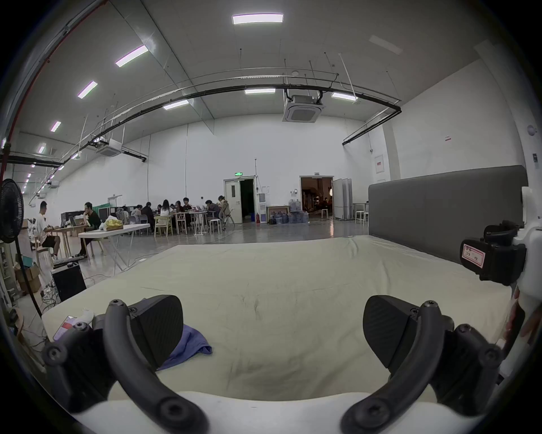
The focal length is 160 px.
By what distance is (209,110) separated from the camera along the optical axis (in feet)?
19.60

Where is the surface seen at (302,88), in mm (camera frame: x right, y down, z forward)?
(780, -3269, 3151)

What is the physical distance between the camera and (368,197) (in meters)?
1.42

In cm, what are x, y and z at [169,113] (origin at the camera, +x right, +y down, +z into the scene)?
(-461.1, -472.4, 529.9)

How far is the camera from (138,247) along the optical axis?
10.604 feet

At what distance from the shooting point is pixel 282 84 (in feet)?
10.28

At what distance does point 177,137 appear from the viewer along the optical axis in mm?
6749

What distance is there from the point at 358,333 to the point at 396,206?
111.6 cm

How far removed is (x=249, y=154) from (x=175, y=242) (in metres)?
5.00

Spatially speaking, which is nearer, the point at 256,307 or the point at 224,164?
the point at 256,307

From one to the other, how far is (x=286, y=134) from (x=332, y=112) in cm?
265.0

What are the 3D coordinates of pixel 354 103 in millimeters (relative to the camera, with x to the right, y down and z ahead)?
(3658, -5048, 5306)

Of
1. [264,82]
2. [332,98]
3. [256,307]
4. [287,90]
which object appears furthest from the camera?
[332,98]

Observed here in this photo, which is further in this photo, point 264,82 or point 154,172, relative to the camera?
point 154,172

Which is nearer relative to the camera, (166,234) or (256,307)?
(256,307)

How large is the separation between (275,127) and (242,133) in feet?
5.21

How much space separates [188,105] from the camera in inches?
202.96

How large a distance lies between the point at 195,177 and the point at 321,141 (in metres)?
6.34

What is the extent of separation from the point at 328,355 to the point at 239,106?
7981 mm

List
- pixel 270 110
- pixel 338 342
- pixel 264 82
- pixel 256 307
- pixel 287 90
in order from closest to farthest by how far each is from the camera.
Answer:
pixel 338 342
pixel 256 307
pixel 287 90
pixel 264 82
pixel 270 110

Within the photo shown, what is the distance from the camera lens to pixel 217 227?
17.652ft

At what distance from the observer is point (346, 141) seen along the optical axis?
22.219 ft

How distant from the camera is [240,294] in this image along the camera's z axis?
1.941 ft
